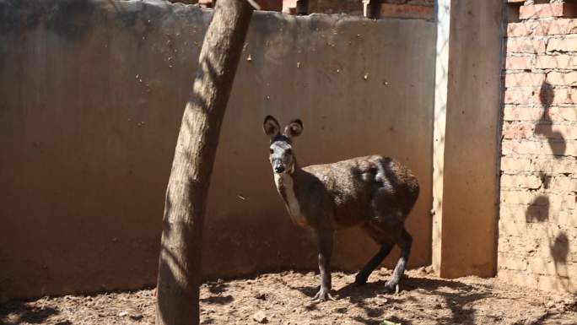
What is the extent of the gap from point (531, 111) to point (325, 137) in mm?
2070

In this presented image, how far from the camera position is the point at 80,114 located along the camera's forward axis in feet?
24.4

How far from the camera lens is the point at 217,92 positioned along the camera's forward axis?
5047mm

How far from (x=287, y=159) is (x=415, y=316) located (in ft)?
5.69

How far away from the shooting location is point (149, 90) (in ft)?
25.3

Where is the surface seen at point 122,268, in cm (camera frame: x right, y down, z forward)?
(-150, 95, 774)

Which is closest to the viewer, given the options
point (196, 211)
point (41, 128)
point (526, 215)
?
point (196, 211)

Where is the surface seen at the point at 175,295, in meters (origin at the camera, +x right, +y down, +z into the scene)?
(-0.67, 0.78, 5.07)

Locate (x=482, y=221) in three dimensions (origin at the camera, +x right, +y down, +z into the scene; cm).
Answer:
(203, 62, 894)

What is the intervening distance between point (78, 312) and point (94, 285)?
0.48 meters

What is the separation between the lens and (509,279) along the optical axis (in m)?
8.83

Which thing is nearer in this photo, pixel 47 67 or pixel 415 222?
pixel 47 67

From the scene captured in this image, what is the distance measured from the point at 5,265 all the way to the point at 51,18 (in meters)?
2.12

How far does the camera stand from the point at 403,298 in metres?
7.67

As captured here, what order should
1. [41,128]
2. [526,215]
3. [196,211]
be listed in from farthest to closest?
[526,215], [41,128], [196,211]

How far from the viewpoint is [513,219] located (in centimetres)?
876

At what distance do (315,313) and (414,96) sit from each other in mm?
2840

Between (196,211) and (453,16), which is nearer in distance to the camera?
(196,211)

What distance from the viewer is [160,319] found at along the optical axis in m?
5.09

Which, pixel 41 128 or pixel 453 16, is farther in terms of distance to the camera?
pixel 453 16

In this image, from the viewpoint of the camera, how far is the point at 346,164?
8148mm

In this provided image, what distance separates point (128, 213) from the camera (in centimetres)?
772

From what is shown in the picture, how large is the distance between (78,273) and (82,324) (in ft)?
2.47
